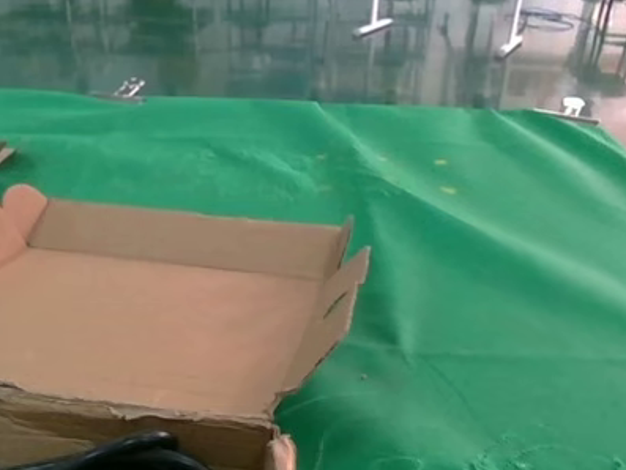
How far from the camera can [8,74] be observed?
2.994 meters

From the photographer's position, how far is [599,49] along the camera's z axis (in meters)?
3.318

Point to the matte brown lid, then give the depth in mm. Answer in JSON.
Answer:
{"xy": [87, 313], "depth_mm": 353}

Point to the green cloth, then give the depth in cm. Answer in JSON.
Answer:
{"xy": [527, 330], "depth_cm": 37.2}

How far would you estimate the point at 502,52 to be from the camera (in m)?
3.236

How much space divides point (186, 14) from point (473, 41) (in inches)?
68.02

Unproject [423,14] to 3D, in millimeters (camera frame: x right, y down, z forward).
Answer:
(656, -1317, 3774)

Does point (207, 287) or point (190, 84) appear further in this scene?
point (190, 84)

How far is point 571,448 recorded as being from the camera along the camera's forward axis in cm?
29.5

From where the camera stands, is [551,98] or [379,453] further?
[551,98]

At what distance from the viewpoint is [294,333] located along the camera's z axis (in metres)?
0.340

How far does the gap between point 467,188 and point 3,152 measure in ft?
1.336

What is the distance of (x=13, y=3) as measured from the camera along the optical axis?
403.6 centimetres

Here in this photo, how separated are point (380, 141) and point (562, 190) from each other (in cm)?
17.6

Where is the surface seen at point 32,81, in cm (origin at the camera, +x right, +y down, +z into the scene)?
(-136.2, -74.6, 293.1)

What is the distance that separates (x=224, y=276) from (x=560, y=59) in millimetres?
3207

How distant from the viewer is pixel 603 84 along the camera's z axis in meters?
2.912

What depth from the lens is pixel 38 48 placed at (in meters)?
3.312
